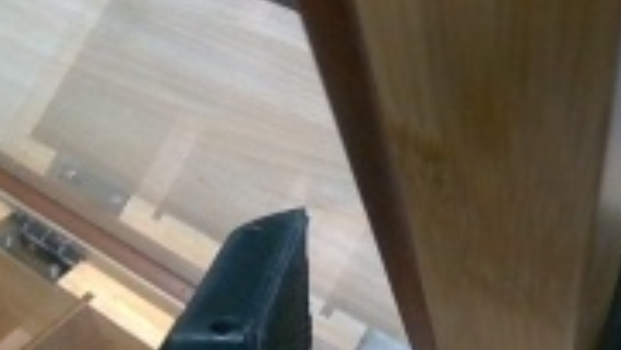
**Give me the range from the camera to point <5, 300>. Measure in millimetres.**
About 299 mm.

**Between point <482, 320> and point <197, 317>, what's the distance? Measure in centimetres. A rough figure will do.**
About 3 cm.

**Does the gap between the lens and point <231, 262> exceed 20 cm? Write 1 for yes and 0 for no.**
0

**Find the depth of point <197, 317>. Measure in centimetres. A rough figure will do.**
About 8 cm.

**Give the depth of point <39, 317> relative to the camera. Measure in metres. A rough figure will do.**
About 0.28 m.

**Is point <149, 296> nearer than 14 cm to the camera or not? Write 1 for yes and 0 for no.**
0

